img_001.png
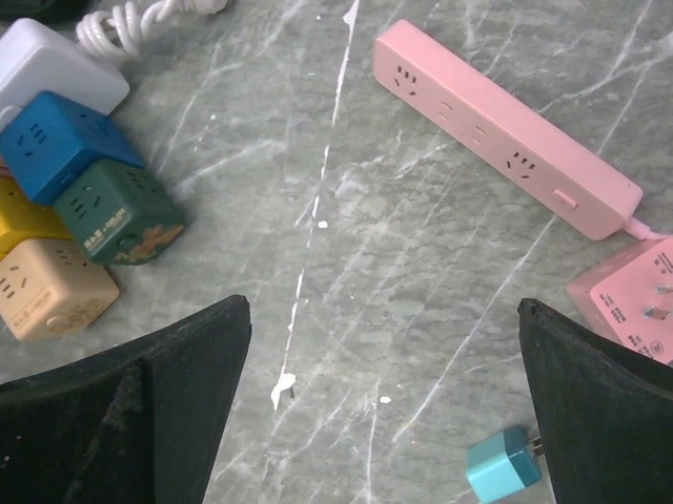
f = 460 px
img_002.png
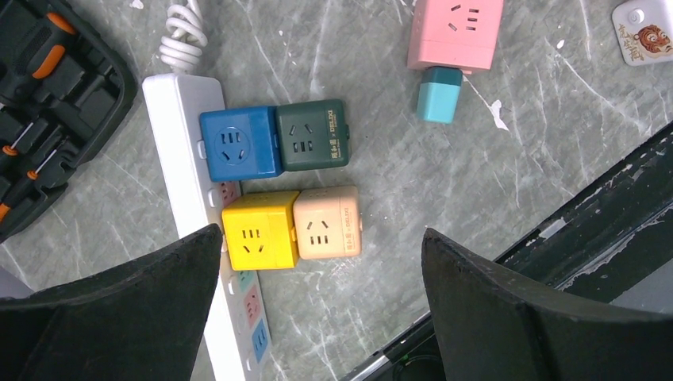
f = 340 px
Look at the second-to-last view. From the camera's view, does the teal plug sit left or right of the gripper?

right

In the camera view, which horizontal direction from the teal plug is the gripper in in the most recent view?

left

